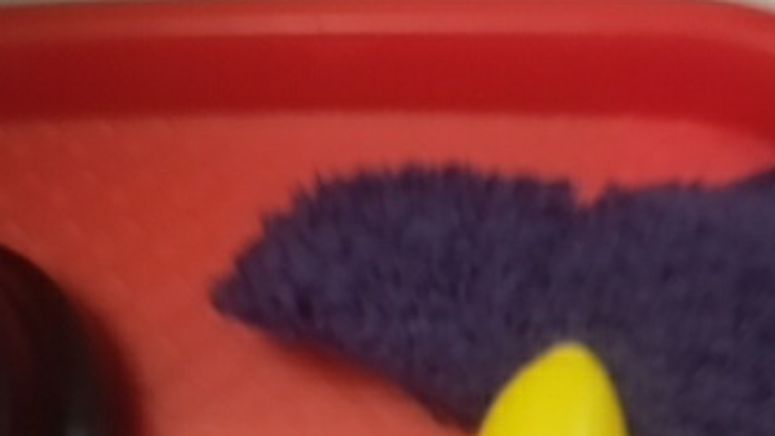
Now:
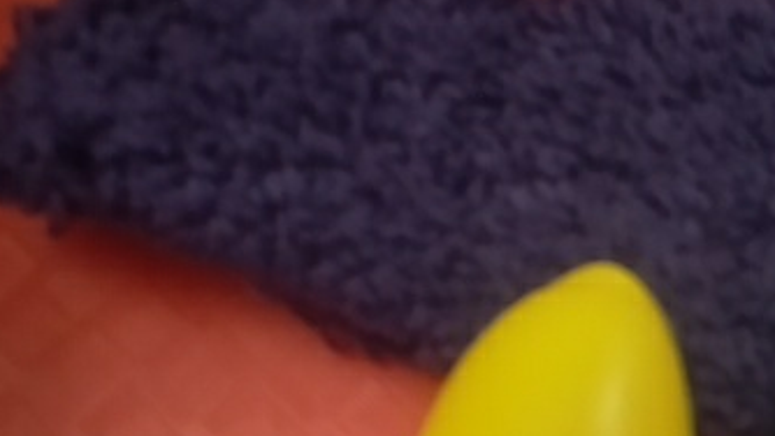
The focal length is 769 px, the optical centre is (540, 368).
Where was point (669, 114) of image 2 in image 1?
[651, 289]
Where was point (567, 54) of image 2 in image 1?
[590, 252]
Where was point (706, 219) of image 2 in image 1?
[670, 355]
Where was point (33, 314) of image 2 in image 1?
[250, 389]
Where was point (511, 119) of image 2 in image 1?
[554, 291]
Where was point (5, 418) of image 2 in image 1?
out of view
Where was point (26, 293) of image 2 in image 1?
[246, 375]
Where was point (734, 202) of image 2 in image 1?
[688, 346]
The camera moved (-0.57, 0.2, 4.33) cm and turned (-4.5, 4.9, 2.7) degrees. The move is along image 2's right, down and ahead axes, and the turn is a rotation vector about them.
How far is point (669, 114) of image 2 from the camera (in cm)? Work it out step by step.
In image 1: (651, 289)
Lens distortion: small
Without the rotation = (651, 289) rotated by (4.5, -4.9, -2.7) degrees = (580, 225)
Shift in y = 225 - 114 = 111 px
Pixels from centre = 225 - 368 = -143 px
Depth = (focal length * move down - pixels from centre * move ahead) / shift = (769 * 0.2 - (-143) * 4.33) / 111 = (153.8 - (-619.19)) / 111 = 772.99 / 111 = 7.0 cm
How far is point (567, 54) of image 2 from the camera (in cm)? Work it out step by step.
In image 1: (590, 252)
Lens distortion: small
Without the rotation = (590, 252) rotated by (4.5, -4.9, -2.7) degrees = (517, 189)
Shift in y = 189 - 54 = 135 px
Pixels from centre = 189 - 368 = -179 px
Depth = (focal length * move down - pixels from centre * move ahead) / shift = (769 * 0.2 - (-179) * 4.33) / 135 = (153.8 - (-775.07)) / 135 = 928.87 / 135 = 6.9 cm
